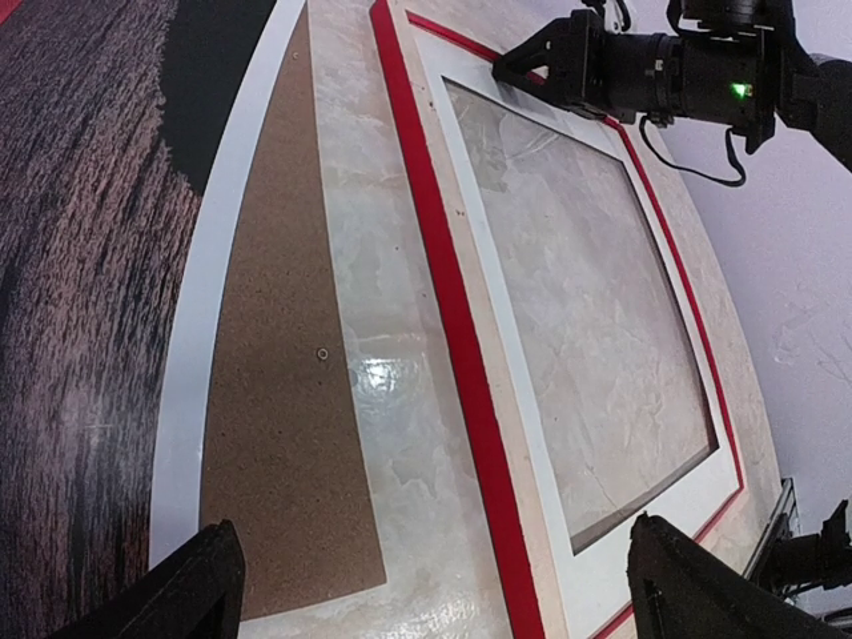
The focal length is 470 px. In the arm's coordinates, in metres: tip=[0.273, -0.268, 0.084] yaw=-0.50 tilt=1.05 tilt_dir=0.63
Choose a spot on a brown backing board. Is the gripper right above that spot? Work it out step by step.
Brown backing board: pixel (285, 473)
Going straight down, the gripper lands at: (307, 543)
Gap right in the picture ≈ -0.010 m
Gap up in the picture ≈ 0.024 m
Picture right, in the arm's axes = (cos(yaw), sin(yaw)) = (cos(-0.50), sin(-0.50)) = (0.878, -0.479)
Picture up, in the arm's axes = (-sin(yaw), cos(yaw)) = (0.479, 0.878)
Move = gap right * picture right + gap up * picture up = -0.010 * (0.878, -0.479) + 0.024 * (0.479, 0.878) = (0.003, 0.026) m
New position = tip + move = (0.273, -0.268) + (0.003, 0.026) = (0.276, -0.242) m
Length of the move = sqrt(0.003^2 + 0.026^2) = 0.026 m
Lined up (within 0.02 m)? 0.026 >= 0.02, so no
